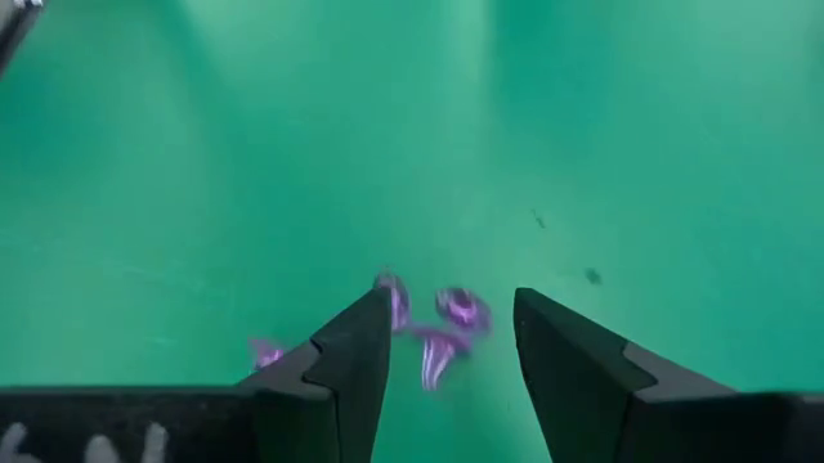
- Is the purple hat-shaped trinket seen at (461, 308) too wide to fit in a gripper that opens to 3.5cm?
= no
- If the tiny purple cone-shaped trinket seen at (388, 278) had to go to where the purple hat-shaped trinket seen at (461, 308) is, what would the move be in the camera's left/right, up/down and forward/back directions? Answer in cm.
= right: 3.0; down: 1.1; back: 0.7
